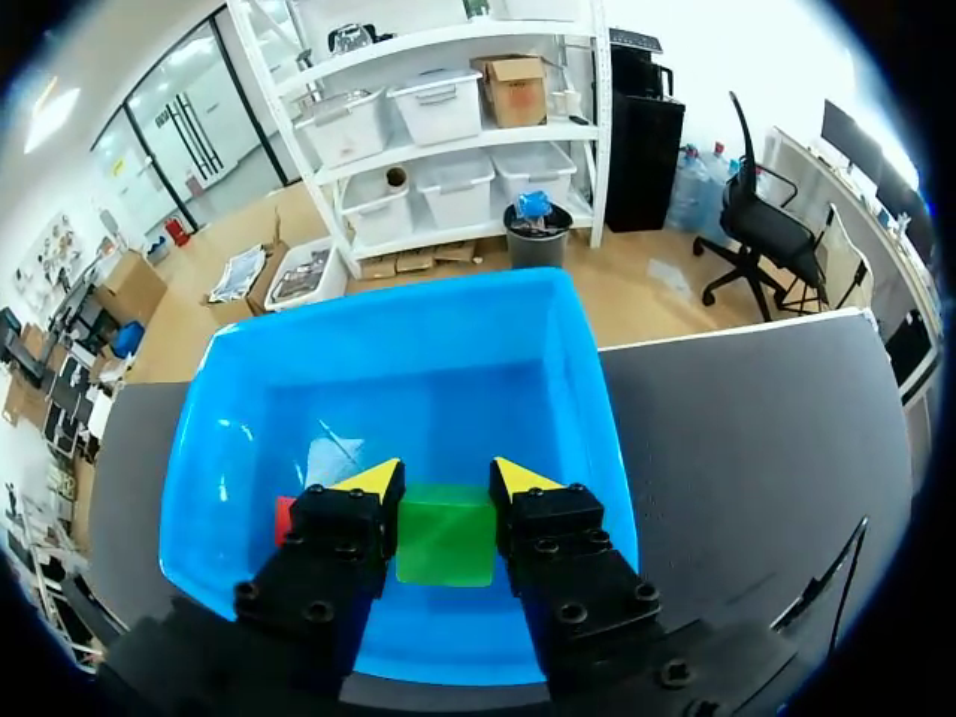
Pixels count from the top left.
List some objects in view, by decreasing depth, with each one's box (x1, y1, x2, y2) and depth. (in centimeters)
white storage box: [264, 238, 348, 312], 128.7 cm
white metal shelf: [353, 187, 593, 261], 125.8 cm
large water bottle: [665, 145, 710, 232], 118.3 cm
white storage box: [342, 169, 414, 246], 115.6 cm
cardboard box: [202, 212, 290, 326], 114.8 cm
white storage box: [491, 142, 577, 209], 109.1 cm
white storage box: [412, 149, 494, 229], 107.9 cm
black trash can: [503, 205, 572, 269], 105.3 cm
white metal shelf: [314, 118, 599, 185], 90.8 cm
white storage box: [296, 88, 390, 166], 81.5 cm
white storage box: [388, 69, 482, 145], 76.5 cm
blue plastic bin: [160, 269, 638, 686], 19.5 cm

